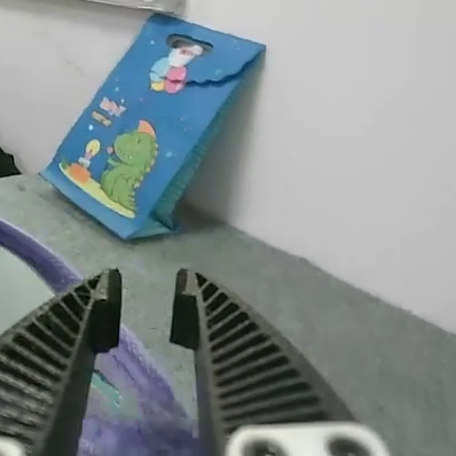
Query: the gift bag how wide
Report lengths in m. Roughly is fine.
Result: 0.26 meters
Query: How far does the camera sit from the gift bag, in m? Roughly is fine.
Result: 0.60 meters
